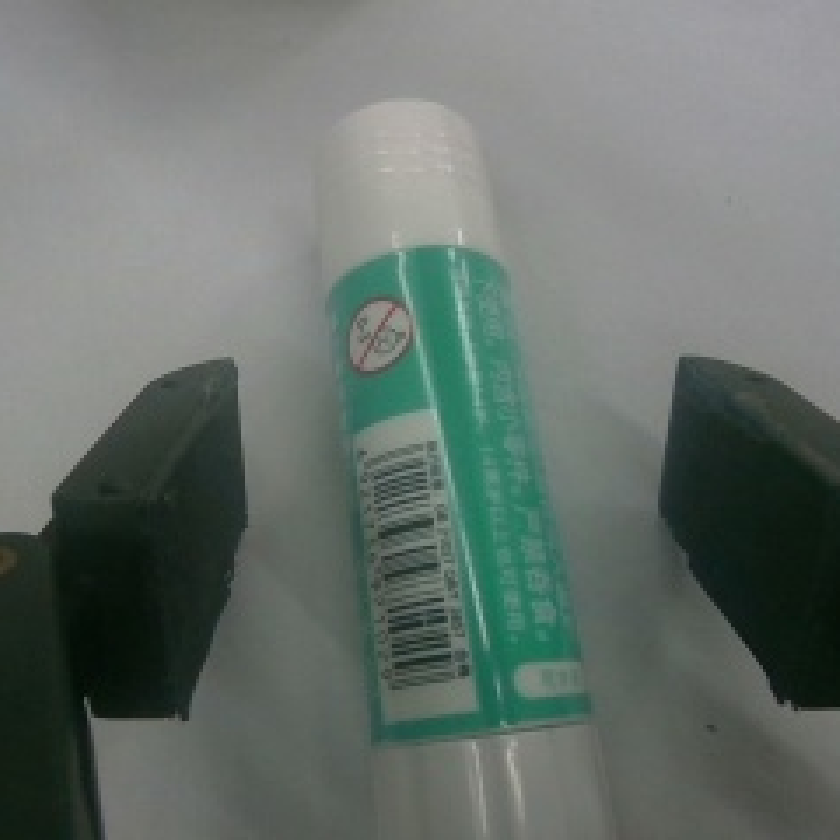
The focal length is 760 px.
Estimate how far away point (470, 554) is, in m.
0.079
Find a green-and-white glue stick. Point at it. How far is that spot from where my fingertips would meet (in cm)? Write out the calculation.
Where the fingertips would meet: pixel (461, 478), depth ≈ 11.2 cm
Green-and-white glue stick: pixel (488, 764), depth ≈ 7.3 cm
Ahead = object depth - fingertip depth = 7.3 - 11.2 = -3.9 cm
Right of the fingertips ≈ -0.1 cm
Down from the fingertips ≈ 2.5 cm
Total distance = √(ahead² + right² + down²) = √((-3.9)² + (-0.1)² + 2.5²) = 4.6 cm
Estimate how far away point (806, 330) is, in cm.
11.5
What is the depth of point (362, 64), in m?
0.140
